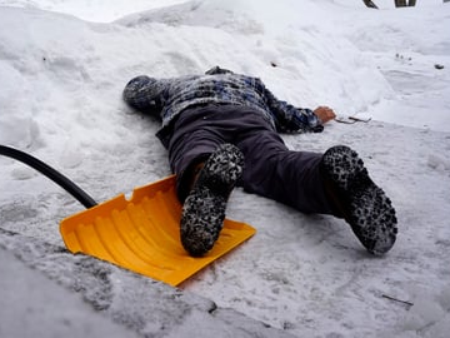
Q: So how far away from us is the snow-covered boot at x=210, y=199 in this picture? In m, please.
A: Approximately 1.653 m.
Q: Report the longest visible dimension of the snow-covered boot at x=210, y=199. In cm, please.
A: My estimate is 34.9 cm.
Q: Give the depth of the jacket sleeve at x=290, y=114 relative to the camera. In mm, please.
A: 2735 mm.
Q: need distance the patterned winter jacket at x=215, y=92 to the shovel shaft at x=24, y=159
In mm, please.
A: It comes to 978 mm.
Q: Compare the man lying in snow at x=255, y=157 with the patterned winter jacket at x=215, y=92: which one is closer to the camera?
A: The nearer one is the man lying in snow.
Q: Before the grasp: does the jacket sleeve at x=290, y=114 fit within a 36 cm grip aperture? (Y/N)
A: Y
